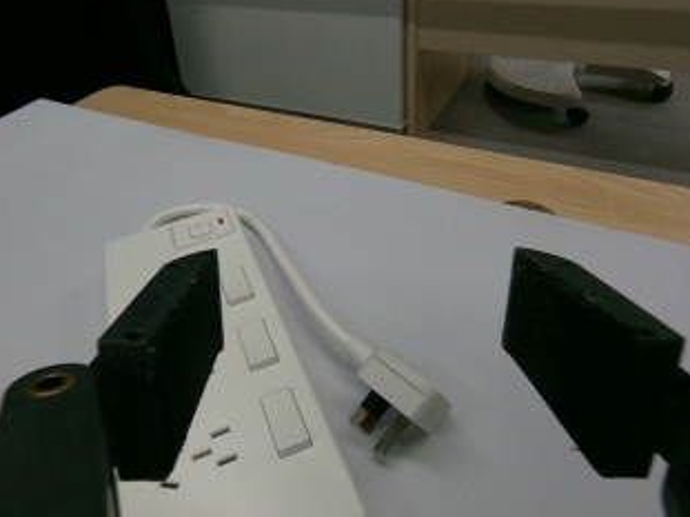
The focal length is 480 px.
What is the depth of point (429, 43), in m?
1.35
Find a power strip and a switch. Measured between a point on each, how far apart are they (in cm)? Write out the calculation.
Power strip: pixel (260, 467), depth ≈ 18.5 cm
Switch: pixel (282, 413), depth ≈ 20.0 cm
Offset across the image ≈ 1.7 cm
Depth offset = 20.0 − 18.5 = 1.5 cm
Total distance = √(offset across the image² + depth offset²) = √(1.7² + 1.5²) = 2.3 cm
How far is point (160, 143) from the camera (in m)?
0.45
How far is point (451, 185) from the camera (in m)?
0.39
